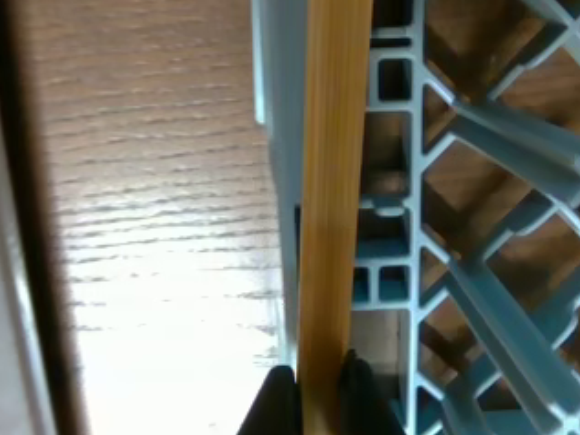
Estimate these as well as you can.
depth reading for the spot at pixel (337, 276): 87 mm
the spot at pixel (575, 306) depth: 199 mm
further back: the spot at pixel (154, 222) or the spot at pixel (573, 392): the spot at pixel (154, 222)
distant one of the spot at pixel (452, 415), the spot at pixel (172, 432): the spot at pixel (172, 432)
